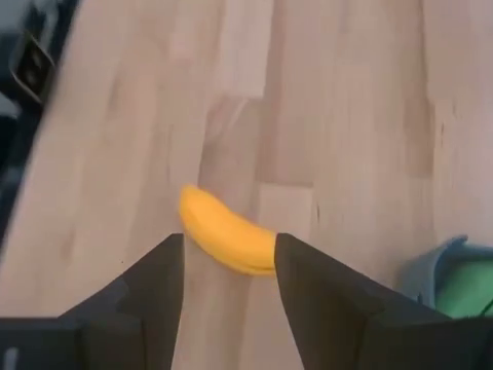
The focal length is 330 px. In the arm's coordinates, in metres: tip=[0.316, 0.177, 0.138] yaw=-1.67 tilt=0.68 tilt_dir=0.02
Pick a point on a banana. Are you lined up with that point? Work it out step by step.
Banana: at (240, 243)
Going straight down, the gripper lands at: (236, 271)
Offset right in the picture ≈ 0.003 m
Offset up in the picture ≈ 0.016 m
Picture right, in the arm's axes = (cos(yaw), sin(yaw)) = (cos(-1.67), sin(-1.67)) = (-0.099, -0.995)
Picture up, in the arm's axes = (-sin(yaw), cos(yaw)) = (0.995, -0.099)
Move = offset right * picture right + offset up * picture up = 0.003 * (-0.099, -0.995) + 0.016 * (0.995, -0.099) = (0.016, -0.005) m
Target = tip + move = (0.316, 0.177) + (0.016, -0.005) = (0.332, 0.172) m
Length of the move = sqrt(0.016^2 + (-0.005)^2) = 0.017 m
Lined up (within 0.02 m)? 0.017 < 0.02, so yes
